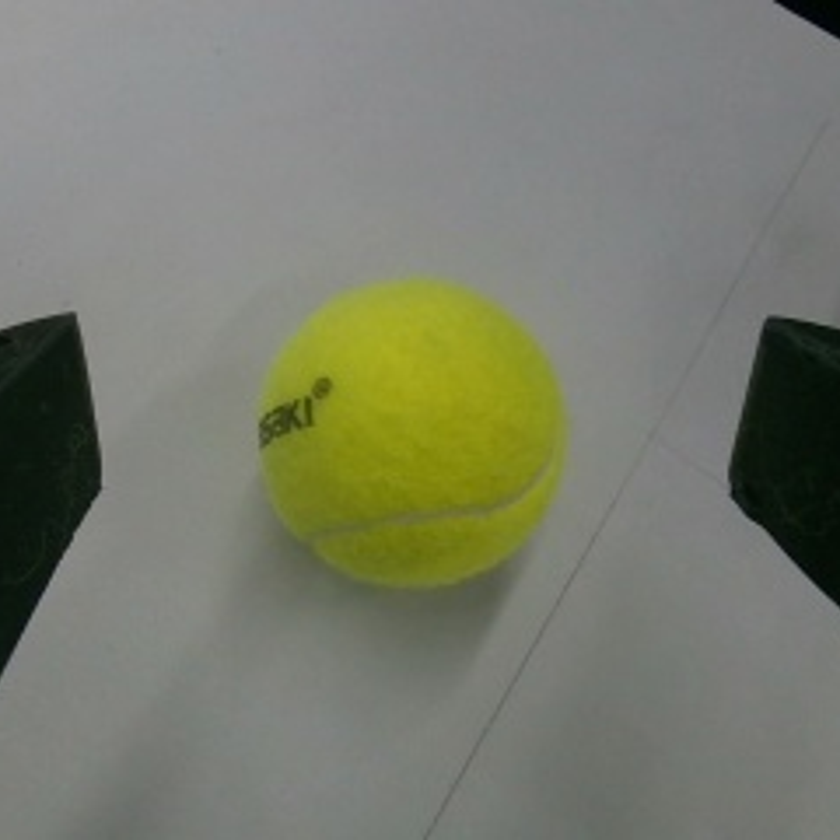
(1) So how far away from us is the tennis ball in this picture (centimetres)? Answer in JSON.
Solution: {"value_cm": 13.6}
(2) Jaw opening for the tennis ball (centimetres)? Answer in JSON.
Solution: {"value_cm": 6.1}
